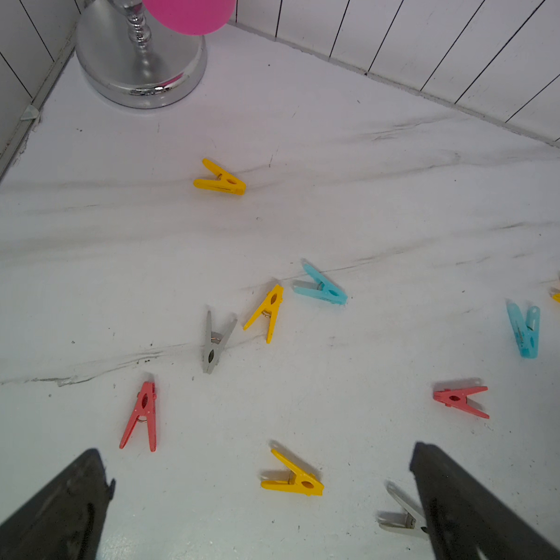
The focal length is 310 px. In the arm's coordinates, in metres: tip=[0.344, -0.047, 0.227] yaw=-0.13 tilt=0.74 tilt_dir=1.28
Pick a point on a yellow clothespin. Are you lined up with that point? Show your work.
Yellow clothespin: at (296, 479)
Where the gripper would land if lowered straight down: (218, 396)
Gap right in the image ≈ 0.071 m
Gap up in the image ≈ -0.066 m
Image right, in the arm's axes = (cos(yaw), sin(yaw)) = (cos(-0.13), sin(-0.13)) = (0.992, -0.130)
Image up, in the arm's axes = (-sin(yaw), cos(yaw)) = (0.130, 0.992)
Move = gap right × image right + gap up × image up = 0.071 × (0.992, -0.130) + (-0.066) × (0.130, 0.992) = (0.062, -0.075) m
Goal = tip + move = (0.344, -0.047) + (0.062, -0.075) = (0.406, -0.122) m
Distance to move = √(0.062² + (-0.075)²) = 0.097 m
Lined up (within 0.02 m)? 0.097 ≥ 0.02, so no
